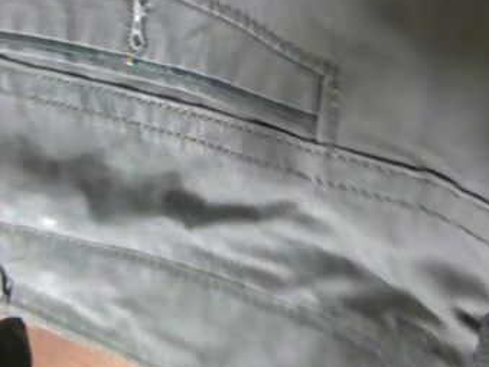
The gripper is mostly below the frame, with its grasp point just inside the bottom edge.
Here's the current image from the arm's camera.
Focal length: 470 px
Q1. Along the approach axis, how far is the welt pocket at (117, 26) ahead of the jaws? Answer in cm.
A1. 8.9 cm.

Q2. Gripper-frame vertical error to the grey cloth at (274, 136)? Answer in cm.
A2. 2.3 cm up.

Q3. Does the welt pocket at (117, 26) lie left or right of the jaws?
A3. Left.

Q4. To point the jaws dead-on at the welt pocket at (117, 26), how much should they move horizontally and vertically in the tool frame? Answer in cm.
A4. 4.4 cm to the left and 5.4 cm up.

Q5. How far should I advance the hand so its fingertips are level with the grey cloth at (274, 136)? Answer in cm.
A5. 6.8 cm.

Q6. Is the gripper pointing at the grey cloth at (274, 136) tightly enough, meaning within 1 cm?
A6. No.

